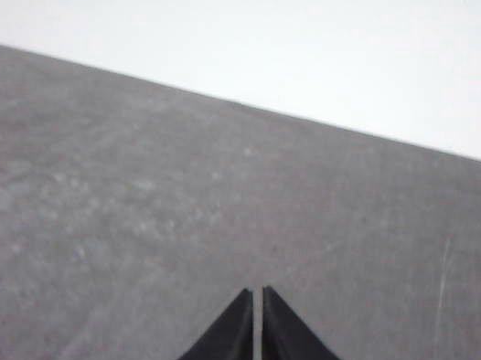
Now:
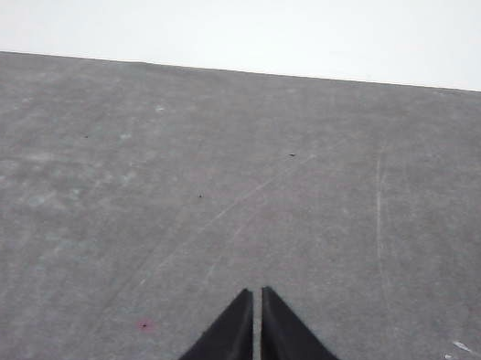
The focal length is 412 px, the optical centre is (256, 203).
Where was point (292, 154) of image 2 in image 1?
[364, 219]
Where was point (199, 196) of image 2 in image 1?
[275, 247]
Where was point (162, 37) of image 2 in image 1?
[259, 83]
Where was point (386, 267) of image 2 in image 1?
[440, 354]
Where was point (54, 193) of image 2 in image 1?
[153, 222]
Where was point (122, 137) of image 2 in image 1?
[213, 176]
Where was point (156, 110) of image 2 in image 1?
[245, 153]
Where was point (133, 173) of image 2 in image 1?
[220, 213]
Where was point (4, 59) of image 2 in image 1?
[120, 82]
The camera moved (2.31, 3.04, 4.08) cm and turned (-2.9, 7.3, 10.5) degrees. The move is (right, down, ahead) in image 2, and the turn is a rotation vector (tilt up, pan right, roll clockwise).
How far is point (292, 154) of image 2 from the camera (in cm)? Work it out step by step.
In image 1: (364, 219)
Lens distortion: small
Without the rotation = (364, 219) rotated by (2.9, -7.3, -10.5) degrees = (309, 183)
Parallax in y = 183 - 154 = 29 px
Pixels from centre = 183 - 203 = -20 px
Depth = (focal length * move down - pixels from centre * move ahead) / parallax = (412 * 3.04 - (-20) * 4.08) / 29 = (1252.48 - (-81.6)) / 29 = 1334.08 / 29 = 46.0 cm
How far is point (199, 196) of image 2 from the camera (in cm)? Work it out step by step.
In image 1: (275, 247)
Lens distortion: small
Without the rotation = (275, 247) rotated by (2.9, -7.3, -10.5) degrees = (229, 227)
Parallax in y = 227 - 196 = 31 px
Pixels from centre = 227 - 203 = 24 px
Depth = (focal length * move down - pixels from centre * move ahead) / parallax = (412 * 3.04 - 24 * 4.08) / 31 = (1252.48 - 97.92) / 31 = 1154.56 / 31 = 37.2 cm
